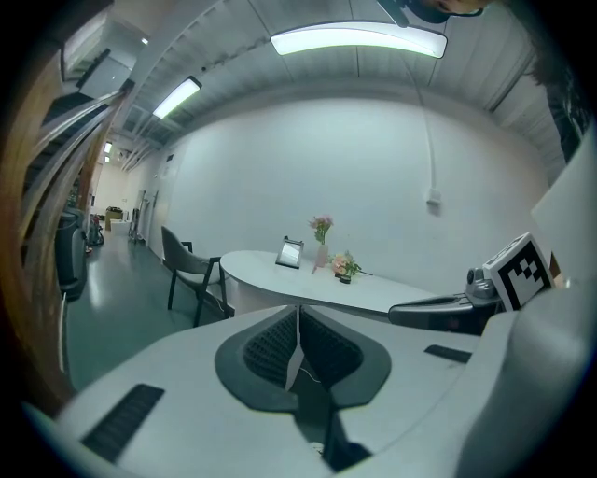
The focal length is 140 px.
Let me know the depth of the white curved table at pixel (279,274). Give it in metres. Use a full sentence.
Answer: The distance from the camera to the white curved table at pixel (279,274) is 0.540 m.
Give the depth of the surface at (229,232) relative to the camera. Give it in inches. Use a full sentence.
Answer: The estimated depth of the surface at (229,232) from the camera is 50.0 in.
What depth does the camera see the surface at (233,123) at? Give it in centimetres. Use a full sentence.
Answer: The camera is separated from the surface at (233,123) by 142.8 cm.
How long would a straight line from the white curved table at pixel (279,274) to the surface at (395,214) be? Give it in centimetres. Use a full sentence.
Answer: Taking depth into account, the white curved table at pixel (279,274) and the surface at (395,214) are 83.6 cm apart.
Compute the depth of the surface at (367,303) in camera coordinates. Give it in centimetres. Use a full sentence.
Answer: Measured from the camera, the surface at (367,303) is 41.0 cm away.
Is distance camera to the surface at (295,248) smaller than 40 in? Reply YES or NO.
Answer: YES
